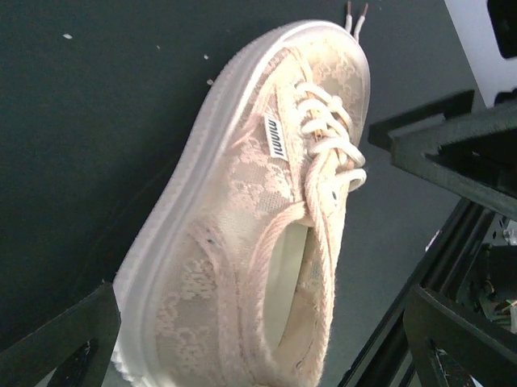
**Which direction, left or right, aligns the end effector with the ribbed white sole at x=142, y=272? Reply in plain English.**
Aligning the TCP with the ribbed white sole at x=142, y=272 requires a shift to the left.

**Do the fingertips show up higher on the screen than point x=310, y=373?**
Yes.

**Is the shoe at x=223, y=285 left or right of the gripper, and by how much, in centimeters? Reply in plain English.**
The arm's lateral step to align the jaws with the shoe at x=223, y=285 is 1.4 cm to the left.

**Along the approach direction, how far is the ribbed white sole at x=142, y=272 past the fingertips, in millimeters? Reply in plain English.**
The gripper's remaining advance to be level with the ribbed white sole at x=142, y=272 is 24 mm.

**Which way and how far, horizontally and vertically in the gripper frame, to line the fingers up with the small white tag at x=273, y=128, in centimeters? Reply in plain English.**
The in-plane displacement from the gripper axis to the small white tag at x=273, y=128 amounts to 0.5 cm to the right and 3.4 cm up.

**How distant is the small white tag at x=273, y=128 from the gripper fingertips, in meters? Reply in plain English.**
The small white tag at x=273, y=128 lies roughly 0.087 m from the fingertips.

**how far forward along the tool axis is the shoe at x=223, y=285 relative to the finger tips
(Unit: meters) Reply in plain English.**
Along where the gripper points, the separation between its tips and the shoe at x=223, y=285 is 0.020 m.

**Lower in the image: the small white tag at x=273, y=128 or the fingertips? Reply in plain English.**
In the image, the fingertips appear lower than the small white tag at x=273, y=128.

